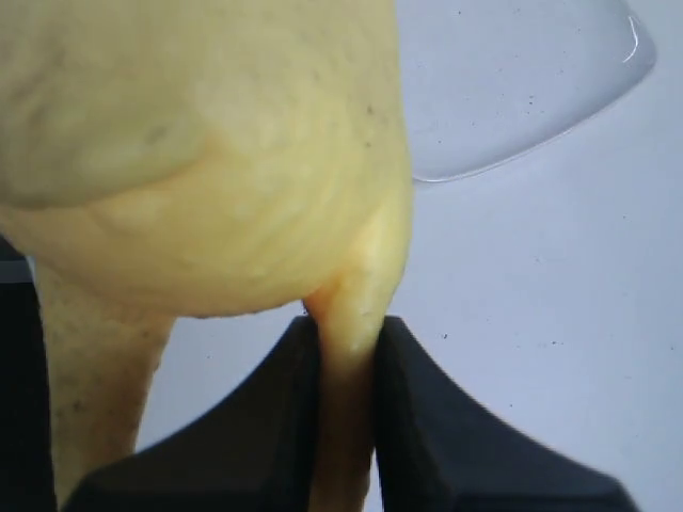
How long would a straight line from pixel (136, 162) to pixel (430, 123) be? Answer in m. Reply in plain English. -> Roughly 0.354 metres.
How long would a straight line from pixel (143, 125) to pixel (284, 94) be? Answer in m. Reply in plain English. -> Roughly 0.021 metres.
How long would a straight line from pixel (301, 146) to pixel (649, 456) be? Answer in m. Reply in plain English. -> Roughly 0.376 metres.
